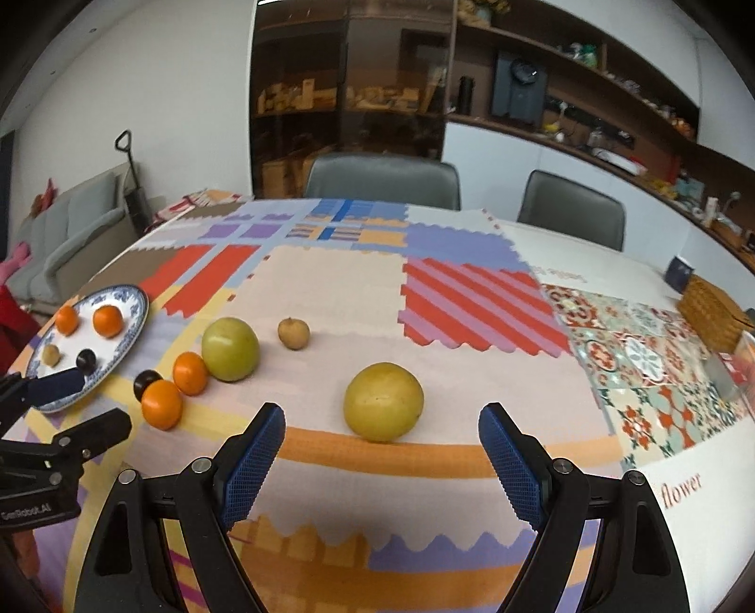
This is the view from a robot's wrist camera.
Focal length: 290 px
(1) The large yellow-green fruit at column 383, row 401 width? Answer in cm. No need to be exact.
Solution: Approximately 5 cm.
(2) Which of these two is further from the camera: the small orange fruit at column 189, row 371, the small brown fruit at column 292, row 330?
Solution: The small brown fruit.
